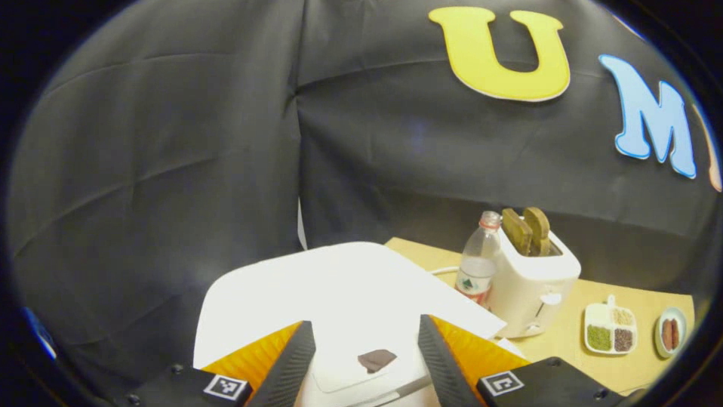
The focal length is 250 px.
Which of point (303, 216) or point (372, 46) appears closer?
point (372, 46)

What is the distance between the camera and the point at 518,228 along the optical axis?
34.1cm

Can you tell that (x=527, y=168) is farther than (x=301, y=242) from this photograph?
No

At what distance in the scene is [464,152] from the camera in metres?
0.528

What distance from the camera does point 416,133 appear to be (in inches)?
22.73

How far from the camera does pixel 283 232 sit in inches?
32.77

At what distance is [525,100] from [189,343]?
1101 mm

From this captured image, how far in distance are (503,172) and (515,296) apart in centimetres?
33.6

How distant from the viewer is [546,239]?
1.000ft

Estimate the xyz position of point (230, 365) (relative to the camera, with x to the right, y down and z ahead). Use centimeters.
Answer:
(-6.2, 8.4, 7.6)

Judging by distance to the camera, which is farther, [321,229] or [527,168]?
[321,229]

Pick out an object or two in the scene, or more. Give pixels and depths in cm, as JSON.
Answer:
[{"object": "small dark button", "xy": [376, 359], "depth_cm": 12.1}, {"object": "white rice cooker", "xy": [342, 299], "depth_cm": 19.5}]

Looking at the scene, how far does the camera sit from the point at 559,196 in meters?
0.413

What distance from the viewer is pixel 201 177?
1.896ft

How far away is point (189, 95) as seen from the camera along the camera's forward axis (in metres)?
0.491

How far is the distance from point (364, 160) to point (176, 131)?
55.8 cm

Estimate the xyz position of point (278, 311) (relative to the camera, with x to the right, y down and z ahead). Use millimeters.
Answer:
(-72, 104, 178)

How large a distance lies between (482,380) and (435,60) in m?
0.655
